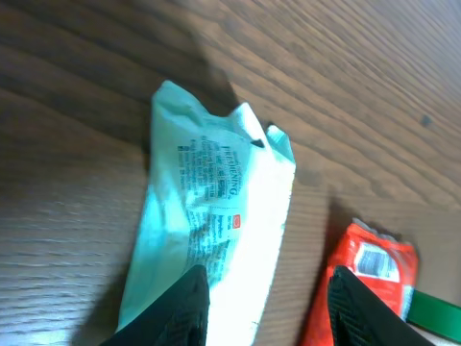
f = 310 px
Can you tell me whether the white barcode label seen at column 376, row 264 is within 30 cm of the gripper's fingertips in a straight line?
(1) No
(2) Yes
2
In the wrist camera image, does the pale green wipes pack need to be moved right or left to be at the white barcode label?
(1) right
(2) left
1
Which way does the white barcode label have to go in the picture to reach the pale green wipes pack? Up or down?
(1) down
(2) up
2
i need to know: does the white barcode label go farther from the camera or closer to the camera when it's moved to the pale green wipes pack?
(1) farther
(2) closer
2
